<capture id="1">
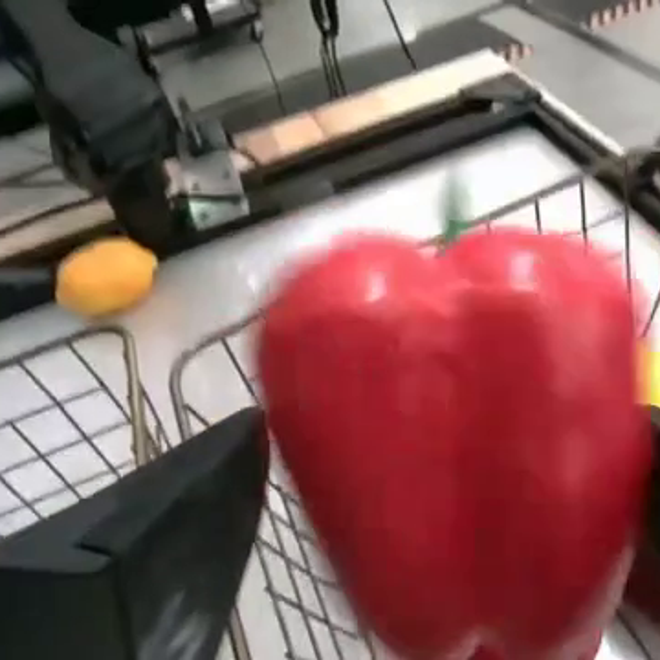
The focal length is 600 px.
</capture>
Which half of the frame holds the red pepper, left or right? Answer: right
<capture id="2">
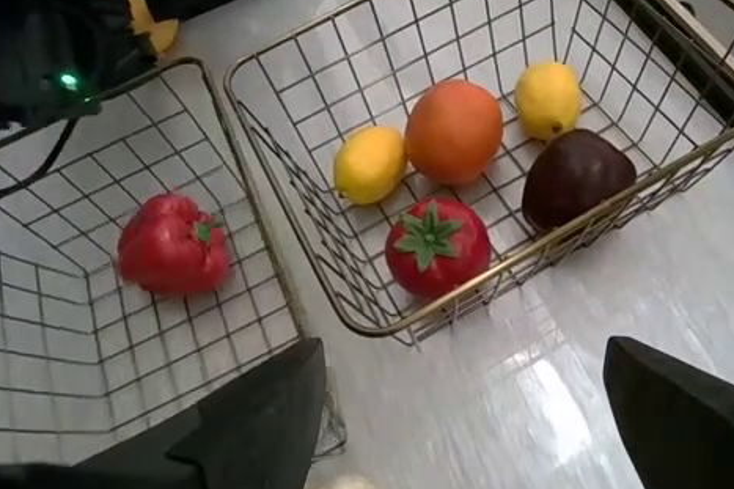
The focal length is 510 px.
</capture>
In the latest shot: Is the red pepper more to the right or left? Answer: left
